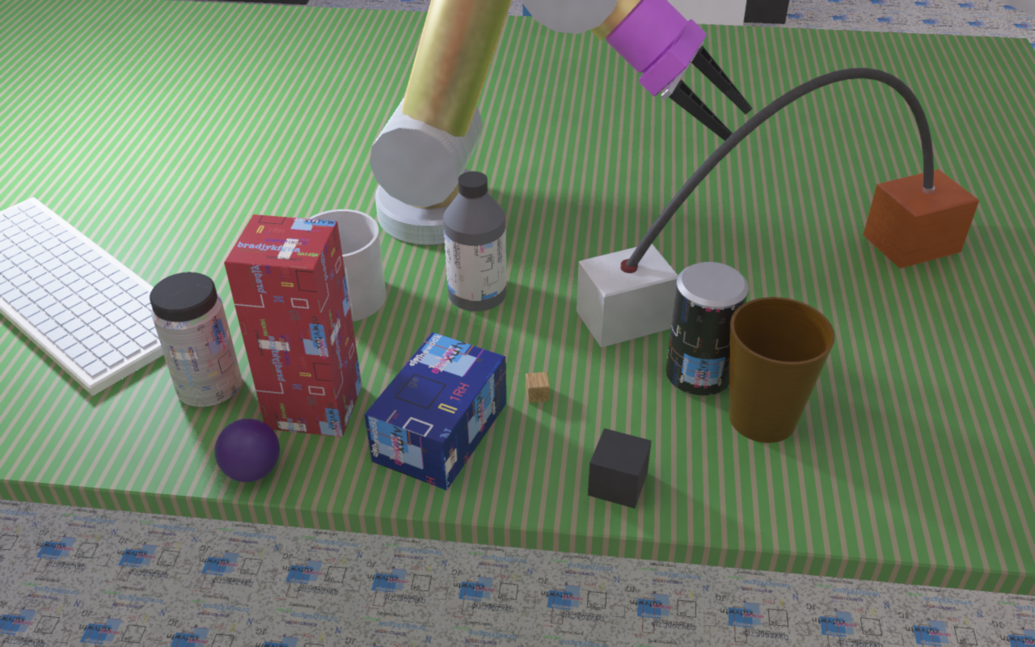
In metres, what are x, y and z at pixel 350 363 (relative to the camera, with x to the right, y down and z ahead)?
(-0.158, 0.038, 0.950)

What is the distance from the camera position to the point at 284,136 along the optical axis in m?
1.369

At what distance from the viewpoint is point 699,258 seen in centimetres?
115.6

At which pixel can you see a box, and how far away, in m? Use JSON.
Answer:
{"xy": [296, 323], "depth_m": 0.858}

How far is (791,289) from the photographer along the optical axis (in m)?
1.111

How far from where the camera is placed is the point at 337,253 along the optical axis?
2.878ft

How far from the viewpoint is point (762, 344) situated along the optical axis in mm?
949

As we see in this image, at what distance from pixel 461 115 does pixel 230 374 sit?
373 mm

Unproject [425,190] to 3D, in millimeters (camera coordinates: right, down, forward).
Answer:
(-104, -151, 1135)

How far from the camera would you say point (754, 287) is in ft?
3.657

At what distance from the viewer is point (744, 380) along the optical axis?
0.895m

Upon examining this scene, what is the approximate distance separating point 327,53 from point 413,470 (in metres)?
0.882

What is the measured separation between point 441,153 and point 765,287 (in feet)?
1.273

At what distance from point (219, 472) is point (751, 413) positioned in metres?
0.490

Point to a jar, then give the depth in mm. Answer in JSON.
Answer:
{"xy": [195, 339], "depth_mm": 917}

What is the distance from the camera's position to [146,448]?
938mm

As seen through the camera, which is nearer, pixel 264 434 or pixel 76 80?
pixel 264 434

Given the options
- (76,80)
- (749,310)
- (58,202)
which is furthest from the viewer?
(76,80)
